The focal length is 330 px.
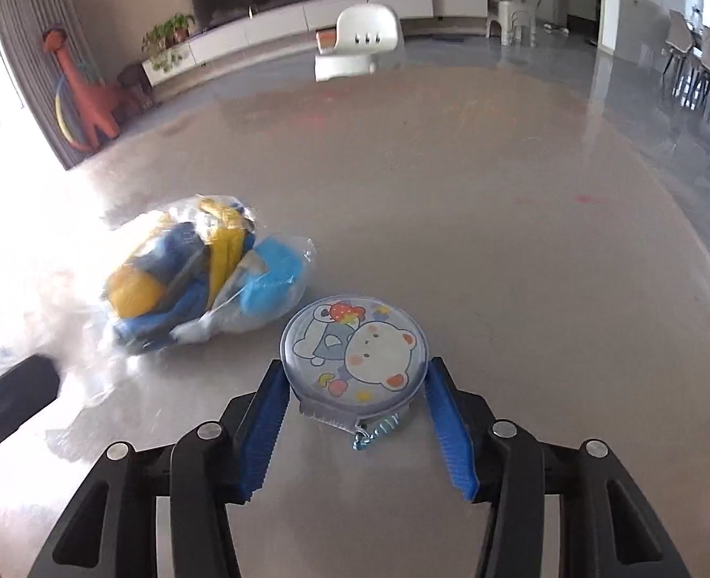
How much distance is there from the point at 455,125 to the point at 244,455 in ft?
0.943

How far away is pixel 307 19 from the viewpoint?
1683 millimetres

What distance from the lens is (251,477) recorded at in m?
0.068

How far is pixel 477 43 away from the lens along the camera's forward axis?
179.5 centimetres

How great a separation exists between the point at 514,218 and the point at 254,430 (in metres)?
0.182

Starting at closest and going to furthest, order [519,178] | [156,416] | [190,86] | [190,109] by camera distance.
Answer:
1. [156,416]
2. [519,178]
3. [190,109]
4. [190,86]

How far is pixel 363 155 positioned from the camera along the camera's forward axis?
24.3 cm

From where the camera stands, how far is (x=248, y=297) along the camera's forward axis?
0.133 meters

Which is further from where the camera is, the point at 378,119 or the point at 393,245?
the point at 378,119

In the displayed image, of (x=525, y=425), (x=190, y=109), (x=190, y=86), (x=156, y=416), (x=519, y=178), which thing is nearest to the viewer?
(x=525, y=425)

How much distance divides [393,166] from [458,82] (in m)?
0.203

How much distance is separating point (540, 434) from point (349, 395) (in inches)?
3.35

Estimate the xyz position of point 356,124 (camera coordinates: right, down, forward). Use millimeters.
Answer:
(1, -153, 278)

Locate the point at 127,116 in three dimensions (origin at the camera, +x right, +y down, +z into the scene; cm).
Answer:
(-198.1, -149.1, 201.1)

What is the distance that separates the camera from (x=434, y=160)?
0.742 feet

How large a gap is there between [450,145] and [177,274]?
0.716ft

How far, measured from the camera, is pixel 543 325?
14.0 centimetres

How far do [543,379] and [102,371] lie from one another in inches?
10.08

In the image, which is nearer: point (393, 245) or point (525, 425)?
point (525, 425)

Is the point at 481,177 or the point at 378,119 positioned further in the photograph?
the point at 378,119

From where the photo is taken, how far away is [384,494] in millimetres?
111

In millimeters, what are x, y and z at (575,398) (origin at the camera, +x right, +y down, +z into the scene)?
(99, 49, 116)

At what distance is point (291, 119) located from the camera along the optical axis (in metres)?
0.308
